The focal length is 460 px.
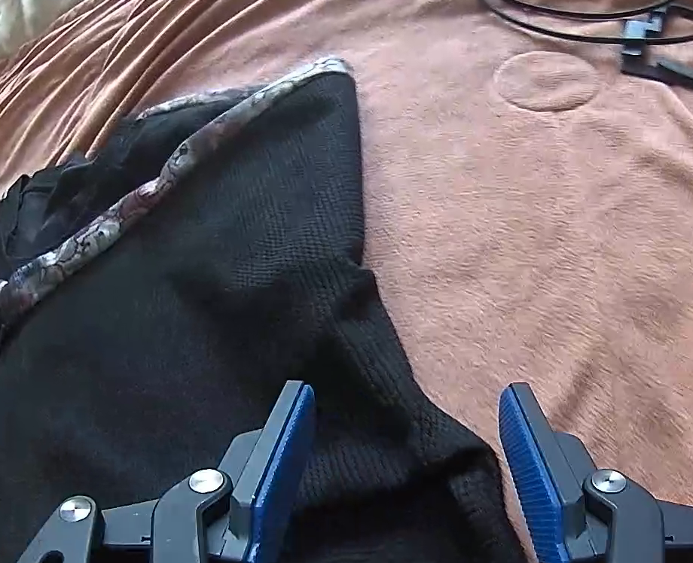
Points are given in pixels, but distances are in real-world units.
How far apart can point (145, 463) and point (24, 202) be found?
1.000 feet

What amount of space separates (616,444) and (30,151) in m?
0.561

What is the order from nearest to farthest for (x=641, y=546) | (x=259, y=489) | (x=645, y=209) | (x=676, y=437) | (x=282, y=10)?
(x=641, y=546) → (x=259, y=489) → (x=676, y=437) → (x=645, y=209) → (x=282, y=10)

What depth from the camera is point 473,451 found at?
140 mm

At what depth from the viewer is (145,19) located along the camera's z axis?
39.9cm

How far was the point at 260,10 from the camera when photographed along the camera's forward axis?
0.334 meters

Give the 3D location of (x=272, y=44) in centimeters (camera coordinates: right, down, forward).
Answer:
(-5.8, -17.2, 31.6)

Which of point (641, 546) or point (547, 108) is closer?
point (641, 546)

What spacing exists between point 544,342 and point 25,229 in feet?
1.273

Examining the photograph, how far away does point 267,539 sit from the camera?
7.5 centimetres

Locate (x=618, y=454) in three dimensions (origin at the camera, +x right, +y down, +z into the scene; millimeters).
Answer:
(83, 55, 124)

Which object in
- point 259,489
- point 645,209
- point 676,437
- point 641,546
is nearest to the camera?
point 641,546

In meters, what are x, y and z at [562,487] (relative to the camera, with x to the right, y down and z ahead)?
(0.038, 0.038, 0.074)

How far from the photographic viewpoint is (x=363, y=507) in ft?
0.488

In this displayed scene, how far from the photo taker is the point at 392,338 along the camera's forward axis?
17.2 cm

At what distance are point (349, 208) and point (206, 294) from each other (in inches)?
2.98

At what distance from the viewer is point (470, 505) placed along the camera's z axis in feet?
0.445

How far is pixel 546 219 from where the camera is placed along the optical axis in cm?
17.6

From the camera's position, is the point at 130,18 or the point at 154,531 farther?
the point at 130,18

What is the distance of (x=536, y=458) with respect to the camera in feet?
0.276

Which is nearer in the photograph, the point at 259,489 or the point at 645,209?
the point at 259,489

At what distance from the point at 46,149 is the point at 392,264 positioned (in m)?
0.414

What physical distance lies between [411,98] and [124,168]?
7.46 inches
